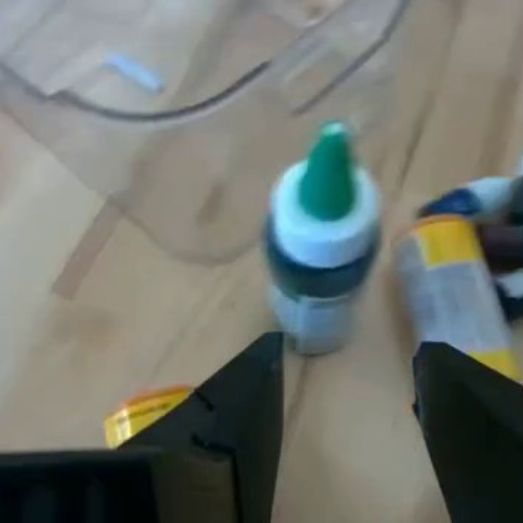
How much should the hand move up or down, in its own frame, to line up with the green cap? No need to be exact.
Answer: 33 mm up
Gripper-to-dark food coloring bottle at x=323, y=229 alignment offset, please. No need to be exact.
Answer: 7 mm to the left, 22 mm up
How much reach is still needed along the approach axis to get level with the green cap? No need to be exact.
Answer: 25 mm
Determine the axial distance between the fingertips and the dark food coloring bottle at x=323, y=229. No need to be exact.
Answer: 29 mm
